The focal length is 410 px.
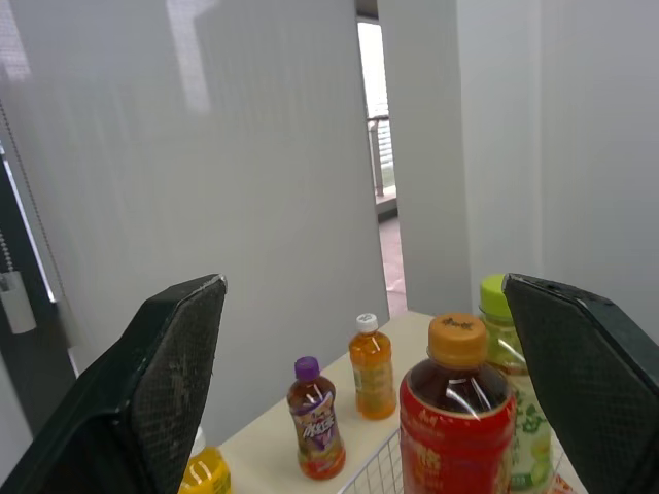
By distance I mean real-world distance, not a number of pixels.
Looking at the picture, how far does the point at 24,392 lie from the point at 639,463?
2.050ft

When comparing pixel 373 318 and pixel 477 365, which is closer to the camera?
pixel 477 365

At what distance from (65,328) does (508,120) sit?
0.891m

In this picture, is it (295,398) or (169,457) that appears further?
(295,398)

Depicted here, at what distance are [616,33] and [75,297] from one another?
1043 mm

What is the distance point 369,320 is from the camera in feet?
1.775

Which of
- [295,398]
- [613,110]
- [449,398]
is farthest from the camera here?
[613,110]

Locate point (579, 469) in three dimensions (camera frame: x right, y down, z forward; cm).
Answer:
(4.6, 4.1, 7.4)

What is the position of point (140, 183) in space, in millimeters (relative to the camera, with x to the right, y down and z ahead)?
(-286, -96, 607)

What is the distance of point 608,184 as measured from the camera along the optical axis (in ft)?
2.717

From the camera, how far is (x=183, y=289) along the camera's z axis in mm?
85

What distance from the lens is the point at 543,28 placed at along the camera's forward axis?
2.752 ft

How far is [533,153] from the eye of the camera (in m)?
0.922

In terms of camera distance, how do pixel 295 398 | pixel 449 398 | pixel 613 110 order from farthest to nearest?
pixel 613 110 > pixel 295 398 > pixel 449 398

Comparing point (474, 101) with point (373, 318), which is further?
point (474, 101)

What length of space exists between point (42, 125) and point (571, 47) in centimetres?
94.0

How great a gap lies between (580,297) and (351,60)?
0.938 meters

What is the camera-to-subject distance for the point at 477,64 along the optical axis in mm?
796

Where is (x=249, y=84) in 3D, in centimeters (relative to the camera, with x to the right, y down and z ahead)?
(-14.5, -29.2, 72.4)

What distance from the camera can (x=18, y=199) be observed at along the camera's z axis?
1.647 feet

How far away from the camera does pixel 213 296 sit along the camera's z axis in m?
0.093

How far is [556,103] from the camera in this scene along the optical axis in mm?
852

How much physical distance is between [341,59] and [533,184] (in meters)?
0.527
